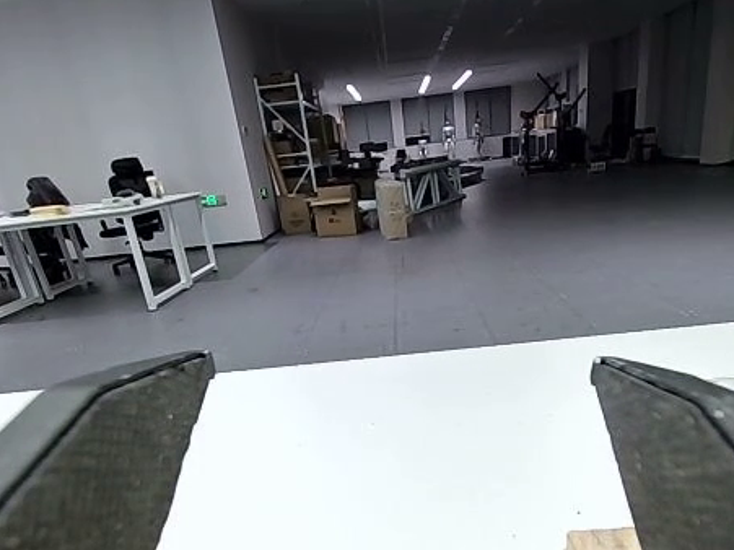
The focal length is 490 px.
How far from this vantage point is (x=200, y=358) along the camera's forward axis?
0.10 m

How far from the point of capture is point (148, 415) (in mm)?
79

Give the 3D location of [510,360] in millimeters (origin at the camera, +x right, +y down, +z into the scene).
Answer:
(132, 78, 437)

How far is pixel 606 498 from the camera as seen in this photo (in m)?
0.25

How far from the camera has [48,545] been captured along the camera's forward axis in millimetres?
60

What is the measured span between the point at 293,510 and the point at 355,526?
4.5 cm

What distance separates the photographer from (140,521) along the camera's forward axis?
0.248 feet

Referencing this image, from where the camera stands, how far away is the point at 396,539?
9.96 inches

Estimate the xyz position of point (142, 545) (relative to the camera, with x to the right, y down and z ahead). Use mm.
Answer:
(-35, 43, 76)

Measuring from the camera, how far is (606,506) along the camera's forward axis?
0.25 meters

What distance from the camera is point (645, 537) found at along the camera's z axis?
72 mm

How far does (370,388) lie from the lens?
429mm

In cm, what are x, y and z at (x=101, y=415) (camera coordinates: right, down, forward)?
(-3.6, 2.0, 7.0)
